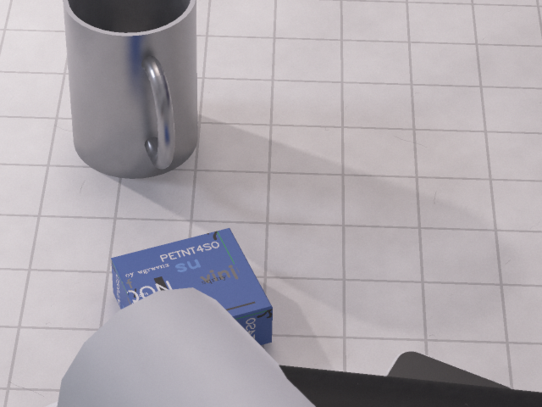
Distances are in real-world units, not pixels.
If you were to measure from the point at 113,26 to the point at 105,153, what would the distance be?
8.3cm

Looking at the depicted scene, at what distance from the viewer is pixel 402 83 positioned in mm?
1155

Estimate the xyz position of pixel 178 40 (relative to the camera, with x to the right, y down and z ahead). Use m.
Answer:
(-0.055, -0.096, 1.024)

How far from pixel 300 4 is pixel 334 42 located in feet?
0.160

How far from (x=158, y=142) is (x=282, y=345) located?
14.3 centimetres

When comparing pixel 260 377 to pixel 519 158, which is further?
pixel 519 158

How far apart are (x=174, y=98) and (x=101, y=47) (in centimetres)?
6.1

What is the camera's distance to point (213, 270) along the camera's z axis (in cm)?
98.0

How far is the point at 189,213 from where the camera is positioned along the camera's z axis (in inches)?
41.65

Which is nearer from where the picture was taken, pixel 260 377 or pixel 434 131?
pixel 260 377

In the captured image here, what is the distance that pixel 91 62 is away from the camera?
1026mm

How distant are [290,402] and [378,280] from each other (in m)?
0.459

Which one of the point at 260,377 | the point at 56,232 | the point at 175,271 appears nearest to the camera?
the point at 260,377

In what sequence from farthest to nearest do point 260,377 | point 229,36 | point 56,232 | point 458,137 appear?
point 229,36 → point 458,137 → point 56,232 → point 260,377

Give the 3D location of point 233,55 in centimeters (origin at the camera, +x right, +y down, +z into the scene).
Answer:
(-2.5, -10.0, 117.3)

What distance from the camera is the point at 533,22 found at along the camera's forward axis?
120.8 centimetres

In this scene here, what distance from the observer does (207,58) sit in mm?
1171

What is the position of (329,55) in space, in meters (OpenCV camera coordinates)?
(0.040, -0.100, 1.175)

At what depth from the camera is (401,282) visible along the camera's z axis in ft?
3.339

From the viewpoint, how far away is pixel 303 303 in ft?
3.294

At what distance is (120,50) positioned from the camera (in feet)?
3.320

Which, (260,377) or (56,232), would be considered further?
(56,232)

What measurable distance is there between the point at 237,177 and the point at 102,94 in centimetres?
10.4
